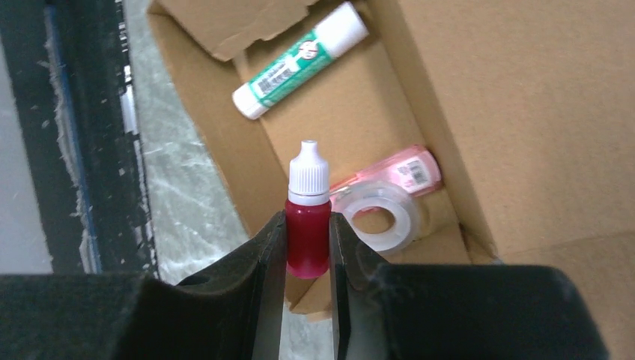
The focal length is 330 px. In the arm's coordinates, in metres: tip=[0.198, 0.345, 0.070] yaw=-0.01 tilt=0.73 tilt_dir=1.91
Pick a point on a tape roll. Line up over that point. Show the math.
Tape roll: at (362, 195)
Where the gripper would land: (310, 219)
Error right in the picture ≈ 0.017 m
Error up in the picture ≈ 0.004 m
Picture right, in the arm's axes = (cos(yaw), sin(yaw)) = (cos(-0.01), sin(-0.01)) = (1.000, -0.010)
Picture up, in the arm's axes = (-sin(yaw), cos(yaw)) = (0.010, 1.000)
Move = error right × picture right + error up × picture up = 0.017 × (1.000, -0.010) + 0.004 × (0.010, 1.000) = (0.017, 0.004) m
New position = tip + move = (0.198, 0.345) + (0.017, 0.004) = (0.215, 0.349) m
Length of the move = √(0.017² + 0.004²) = 0.017 m
Lined up before the move (within 0.02 m)? 0.017 < 0.02, so yes
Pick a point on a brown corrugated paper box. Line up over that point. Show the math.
Brown corrugated paper box: at (493, 78)
Where the gripper would land: (310, 219)
Error right in the picture ≈ 0.070 m
Error up in the picture ≈ 0.061 m
Picture right, in the arm's axes = (cos(yaw), sin(yaw)) = (cos(-0.01), sin(-0.01)) = (1.000, -0.010)
Picture up, in the arm's axes = (-sin(yaw), cos(yaw)) = (0.010, 1.000)
Move = error right × picture right + error up × picture up = 0.070 × (1.000, -0.010) + 0.061 × (0.010, 1.000) = (0.071, 0.060) m
New position = tip + move = (0.198, 0.345) + (0.071, 0.060) = (0.269, 0.405) m
Length of the move = √(0.071² + 0.060²) = 0.093 m
Lined up before the move (within 0.02 m)? 0.093 ≥ 0.02, so no
